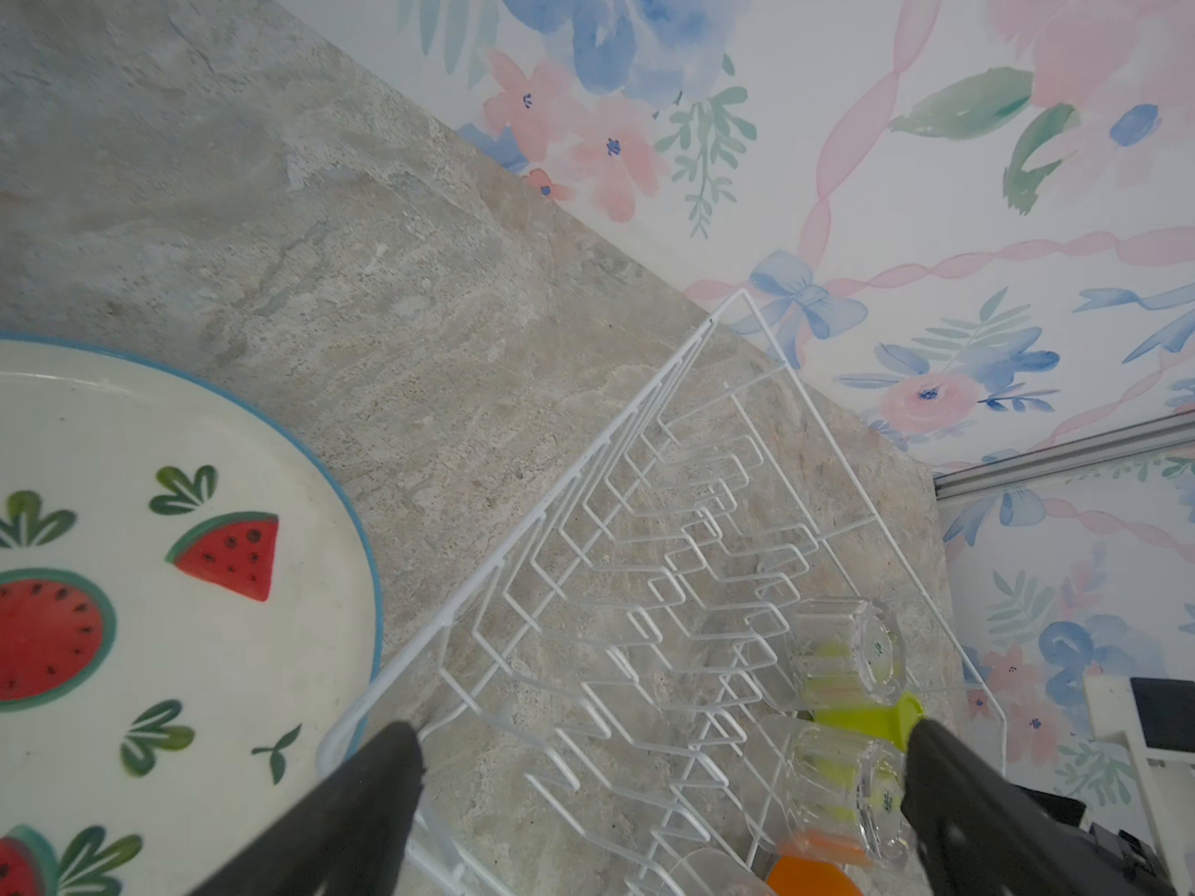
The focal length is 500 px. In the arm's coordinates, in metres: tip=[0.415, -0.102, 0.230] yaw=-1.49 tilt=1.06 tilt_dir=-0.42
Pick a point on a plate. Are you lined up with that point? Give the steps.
Plate: pixel (170, 599)
Where the gripper would land if it went straight down: (372, 716)
Gap right in the image ≈ -0.084 m
Gap up in the image ≈ 0.040 m
Image right, in the arm's axes = (cos(yaw), sin(yaw)) = (cos(-1.49), sin(-1.49)) = (0.081, -0.997)
Image up, in the arm's axes = (-sin(yaw), cos(yaw)) = (0.997, 0.081)
Move = gap right · image right + gap up · image up = -0.084 · (0.081, -0.997) + 0.040 · (0.997, 0.081) = (0.033, 0.087) m
Target = tip + move = (0.415, -0.102) + (0.033, 0.087) = (0.448, -0.015) m
Distance to move = √(0.033² + 0.087²) = 0.093 m
Lined up (within 0.02 m)? 0.093 ≥ 0.02, so no
